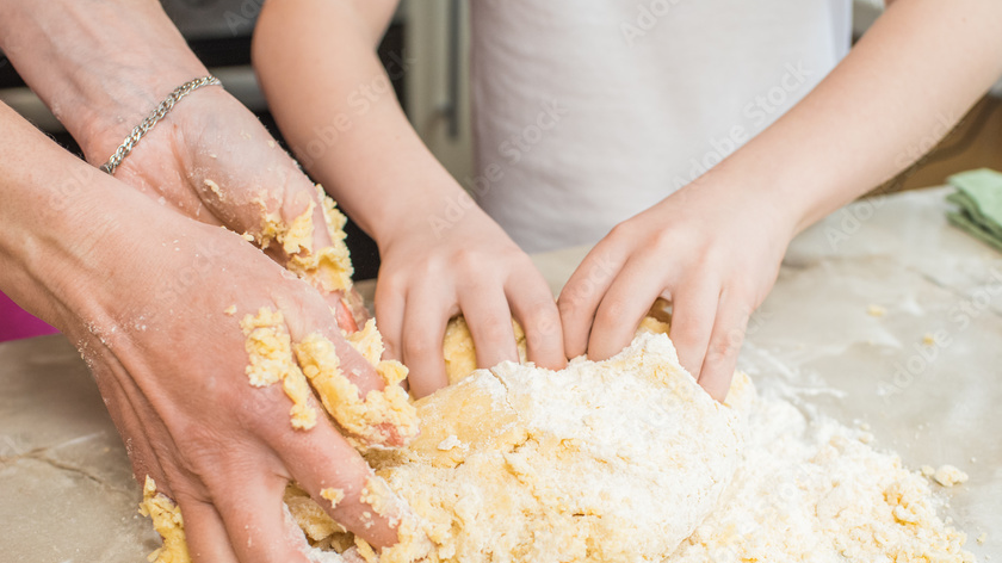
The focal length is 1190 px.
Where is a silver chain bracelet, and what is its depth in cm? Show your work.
Position in the image: (155, 118)
Edge pixels: (100, 169), (211, 75)
Size in pixels = √((211 - 100)² + (169 - 75)²) = 145 px
True size ≈ 6.0 cm
Distance from the camera = focal length · true size / size in pixels = 1190 · 6.0 / 145 = 49.2 cm
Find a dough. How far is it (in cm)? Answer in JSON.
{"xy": [525, 482], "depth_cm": 44.1}
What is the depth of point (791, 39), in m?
0.665
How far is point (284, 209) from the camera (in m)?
0.478
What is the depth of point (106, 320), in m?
0.411
